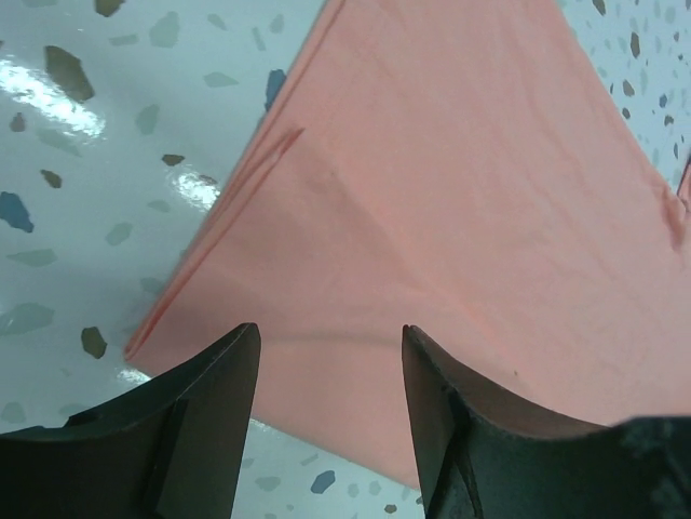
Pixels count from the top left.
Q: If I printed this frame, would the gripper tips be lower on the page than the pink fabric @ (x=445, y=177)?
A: yes
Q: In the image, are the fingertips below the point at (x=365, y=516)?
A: no
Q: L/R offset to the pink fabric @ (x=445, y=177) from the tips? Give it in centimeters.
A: right 7
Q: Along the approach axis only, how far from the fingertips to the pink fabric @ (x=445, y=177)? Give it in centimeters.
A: 13
